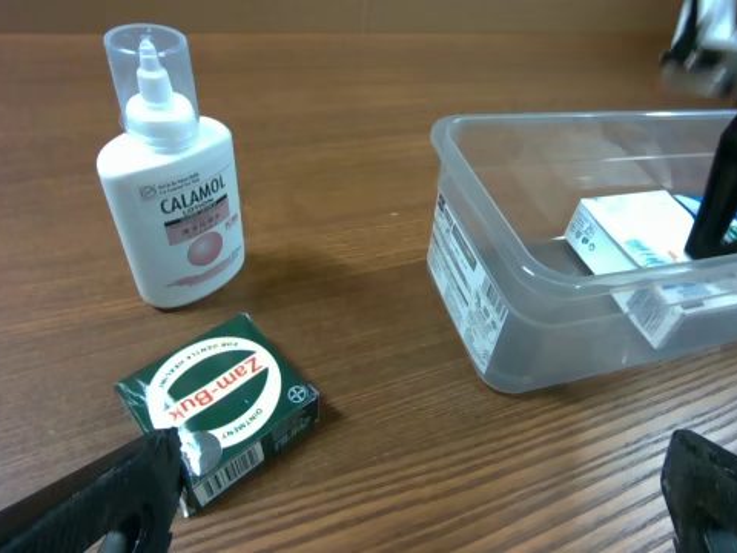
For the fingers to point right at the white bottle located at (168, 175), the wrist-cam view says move up.
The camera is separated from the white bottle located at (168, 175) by 21.8 cm.
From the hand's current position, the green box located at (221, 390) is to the left.
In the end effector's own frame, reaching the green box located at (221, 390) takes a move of 8.9 cm to the left, 6.6 cm down and 10.1 cm forward.
